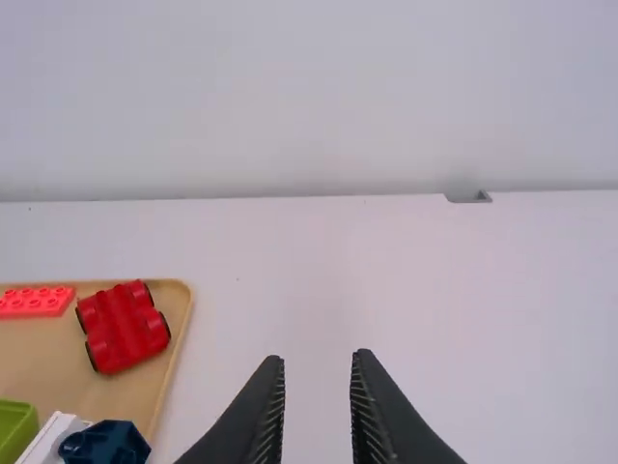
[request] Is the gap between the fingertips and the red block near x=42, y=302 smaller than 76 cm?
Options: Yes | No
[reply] Yes
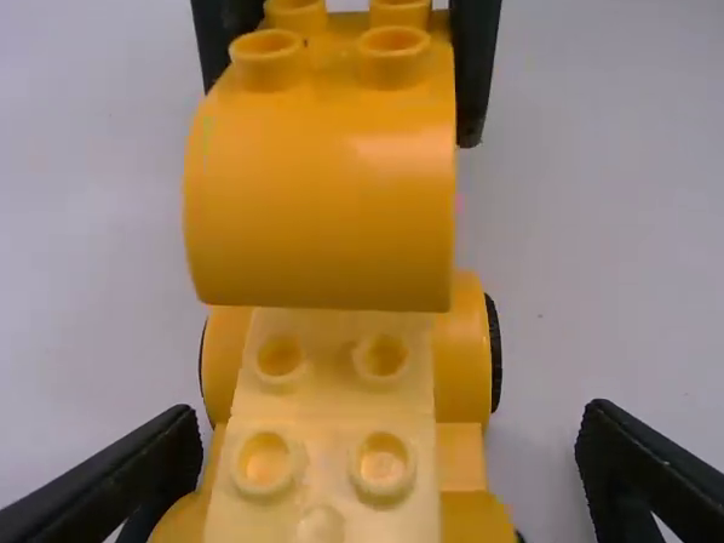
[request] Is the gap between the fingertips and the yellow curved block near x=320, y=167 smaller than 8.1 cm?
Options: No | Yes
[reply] Yes
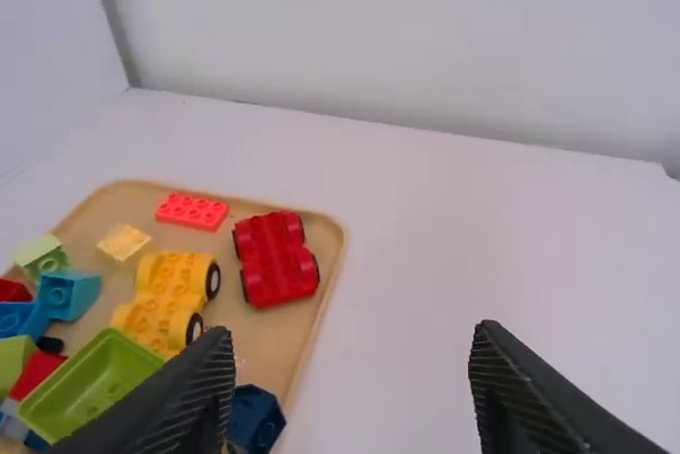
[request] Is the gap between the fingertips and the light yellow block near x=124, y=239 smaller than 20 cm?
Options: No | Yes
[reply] No
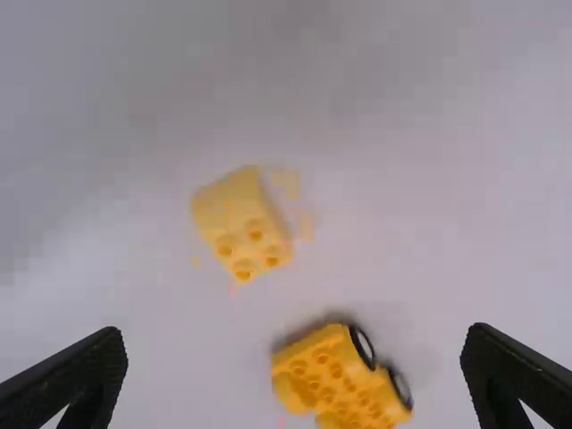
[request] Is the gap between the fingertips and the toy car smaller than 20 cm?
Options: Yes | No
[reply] Yes
